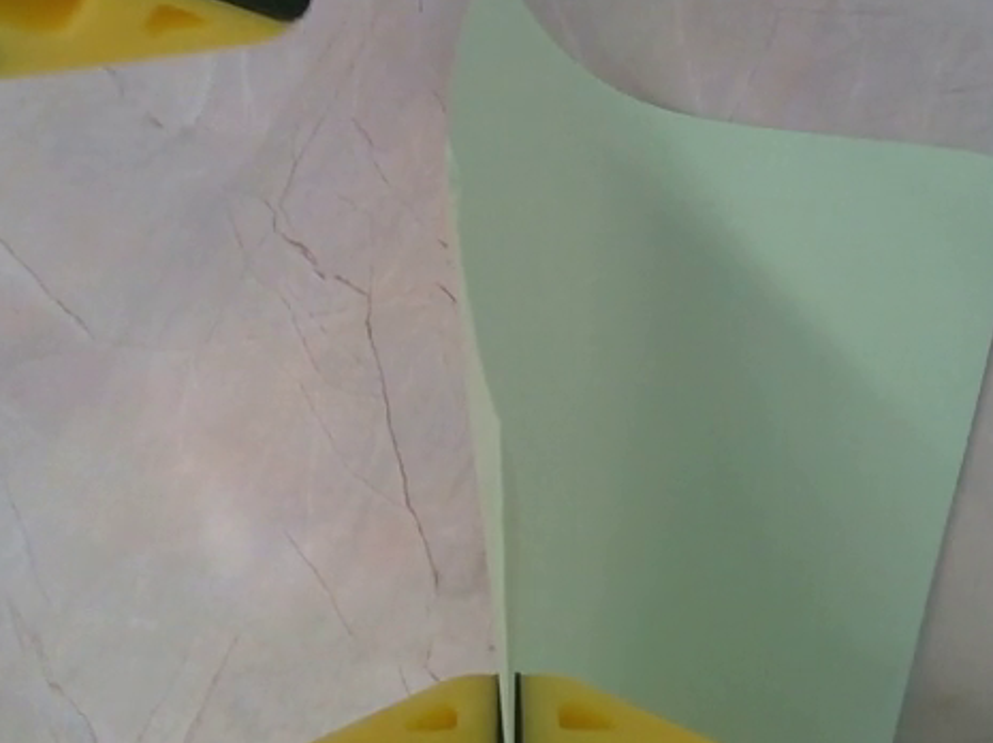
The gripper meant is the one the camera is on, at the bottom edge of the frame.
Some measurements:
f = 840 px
**What is the vertical displacement of the green sheet at (733, 319) from the gripper axis in the tool frame (cm)? Reply in plain English.**
In the end effector frame, the vertical misalignment between the approach axis and the green sheet at (733, 319) is 2.8 cm up.

**How big is the sideways gap from the hand to the green sheet at (733, 319), and which way (cm)? Reply in plain English.**
I need to move sideways to line up with the green sheet at (733, 319), and the move is 3.4 cm right.

**Camera-to-green sheet at (733, 319) range (cm)? Reply in plain English.**
The depth of the green sheet at (733, 319) is 12.8 cm.

